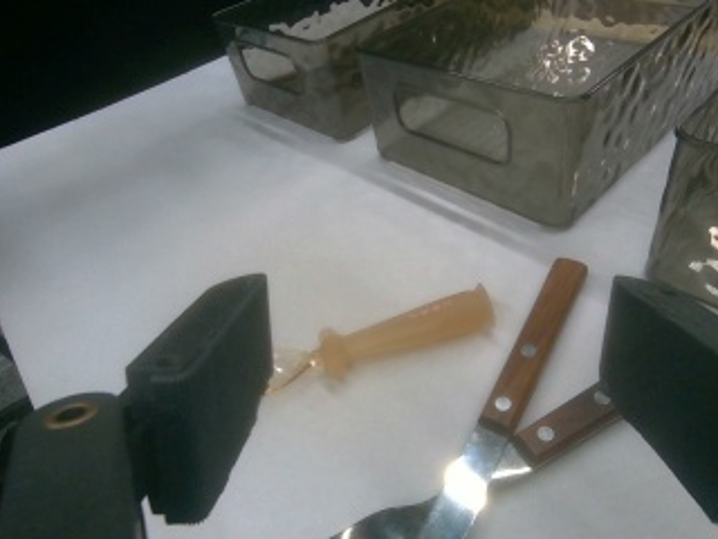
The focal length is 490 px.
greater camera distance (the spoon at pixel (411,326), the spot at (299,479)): the spoon at pixel (411,326)
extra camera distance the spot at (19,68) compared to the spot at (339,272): 63 centimetres
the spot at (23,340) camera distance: 28 centimetres
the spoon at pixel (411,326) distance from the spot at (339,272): 6 centimetres
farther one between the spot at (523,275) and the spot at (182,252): the spot at (182,252)
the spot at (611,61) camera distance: 39 centimetres
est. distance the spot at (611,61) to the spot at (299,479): 39 centimetres
